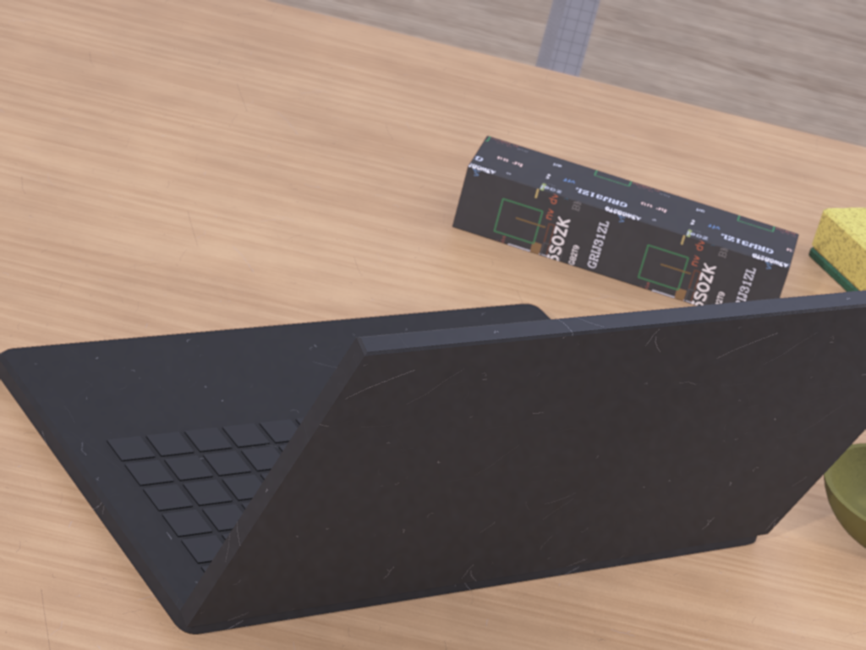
Prompt: Would the laptop @ (443, 445) be more than 200 centimeters from the camera in this shot? Answer yes or no.
Response: No

Prompt: How big is the depth gap between the spot at (311, 394) and the spot at (394, 446)?
Response: Approx. 23.3 centimeters

Prompt: Tell me the distance from the viewpoint to the spot at (686, 354).
Response: Approx. 94.7 centimeters

